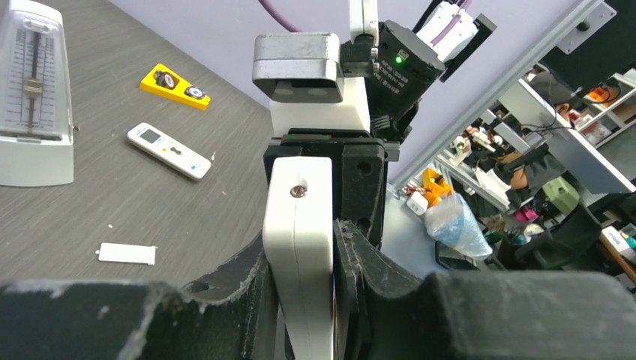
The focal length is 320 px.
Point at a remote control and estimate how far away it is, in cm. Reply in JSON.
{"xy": [146, 138], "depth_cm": 51.5}
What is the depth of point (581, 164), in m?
0.883
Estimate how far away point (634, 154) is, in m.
3.346
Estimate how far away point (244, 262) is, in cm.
9.2
